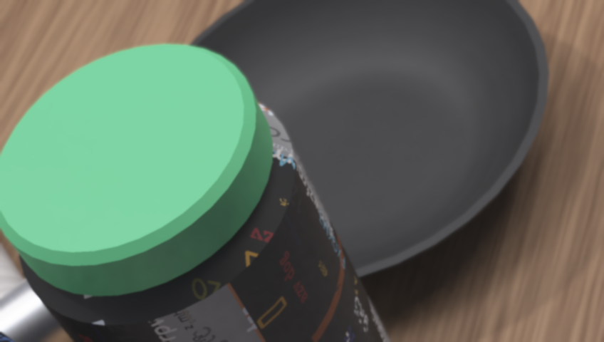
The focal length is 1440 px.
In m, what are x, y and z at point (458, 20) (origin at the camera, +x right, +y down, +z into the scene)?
(0.053, -0.051, 0.483)

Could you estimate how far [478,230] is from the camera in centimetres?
44.4

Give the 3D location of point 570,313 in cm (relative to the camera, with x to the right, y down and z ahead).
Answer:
(7.8, 4.1, 41.5)

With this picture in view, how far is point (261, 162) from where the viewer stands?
303 mm

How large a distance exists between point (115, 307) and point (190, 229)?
0.089 feet

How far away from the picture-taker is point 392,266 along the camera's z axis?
0.41 meters

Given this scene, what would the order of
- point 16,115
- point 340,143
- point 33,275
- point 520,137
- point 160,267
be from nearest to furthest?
1. point 160,267
2. point 33,275
3. point 520,137
4. point 340,143
5. point 16,115

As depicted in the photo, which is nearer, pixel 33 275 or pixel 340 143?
pixel 33 275

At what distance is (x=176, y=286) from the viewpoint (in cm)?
30.0

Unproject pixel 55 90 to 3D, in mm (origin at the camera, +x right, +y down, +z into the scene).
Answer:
(-56, -18, 327)

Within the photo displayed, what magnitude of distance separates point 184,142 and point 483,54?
193 millimetres

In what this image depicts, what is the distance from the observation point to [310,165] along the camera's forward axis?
47.9 centimetres

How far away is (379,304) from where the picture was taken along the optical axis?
1.439 ft

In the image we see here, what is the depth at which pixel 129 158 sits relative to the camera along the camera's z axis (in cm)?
30.5

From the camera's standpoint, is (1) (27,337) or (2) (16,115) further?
(2) (16,115)

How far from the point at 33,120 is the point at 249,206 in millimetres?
57

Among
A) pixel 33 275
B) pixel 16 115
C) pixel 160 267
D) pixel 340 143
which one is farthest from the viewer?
pixel 16 115

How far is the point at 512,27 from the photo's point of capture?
1.513 feet

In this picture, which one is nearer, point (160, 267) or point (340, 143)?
point (160, 267)

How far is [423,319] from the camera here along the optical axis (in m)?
0.43

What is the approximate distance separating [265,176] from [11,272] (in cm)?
19.0

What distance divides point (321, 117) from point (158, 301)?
200 mm

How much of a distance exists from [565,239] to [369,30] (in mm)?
113
